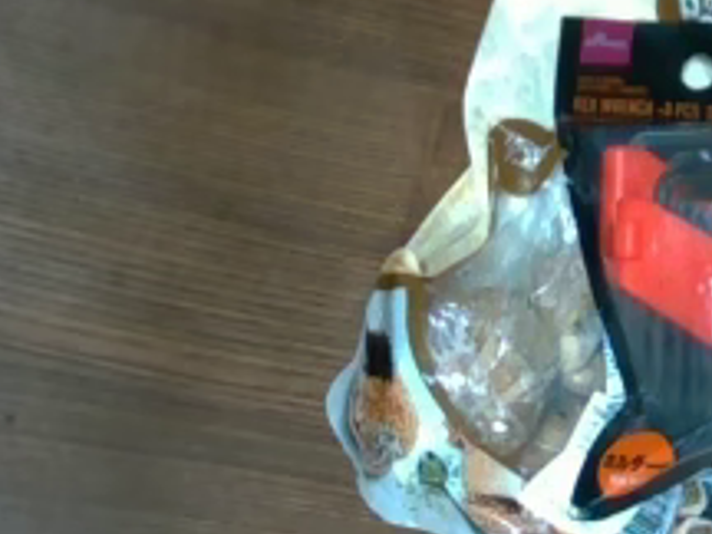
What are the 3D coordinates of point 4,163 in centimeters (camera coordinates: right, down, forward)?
(-9.5, -2.8, 30.9)

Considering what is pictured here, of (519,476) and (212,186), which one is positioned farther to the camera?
(212,186)

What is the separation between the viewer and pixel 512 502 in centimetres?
29.5

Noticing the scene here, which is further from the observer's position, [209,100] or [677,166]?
[209,100]

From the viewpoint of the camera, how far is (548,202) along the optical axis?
11.90 inches

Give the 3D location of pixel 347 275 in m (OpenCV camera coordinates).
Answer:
(-0.001, 0.002, 0.316)

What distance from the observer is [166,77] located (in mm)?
314

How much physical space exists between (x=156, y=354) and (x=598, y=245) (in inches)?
5.00

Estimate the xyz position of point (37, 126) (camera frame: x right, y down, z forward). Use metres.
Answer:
(-0.086, -0.039, 0.310)

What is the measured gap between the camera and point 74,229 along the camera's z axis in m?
0.310

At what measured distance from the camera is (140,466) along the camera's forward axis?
30.8 centimetres

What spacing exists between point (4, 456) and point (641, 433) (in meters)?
0.172

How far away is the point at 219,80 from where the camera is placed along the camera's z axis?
31.5 cm

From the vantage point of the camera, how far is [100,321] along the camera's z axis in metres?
0.309

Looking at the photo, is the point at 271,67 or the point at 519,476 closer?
the point at 519,476

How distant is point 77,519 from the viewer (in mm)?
307

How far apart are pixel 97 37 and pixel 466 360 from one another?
5.42 inches

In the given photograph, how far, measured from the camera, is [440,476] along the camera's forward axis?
292 millimetres

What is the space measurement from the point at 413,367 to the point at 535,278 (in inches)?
1.70

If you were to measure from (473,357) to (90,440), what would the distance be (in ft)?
0.356

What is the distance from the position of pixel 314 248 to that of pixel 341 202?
1.6 cm
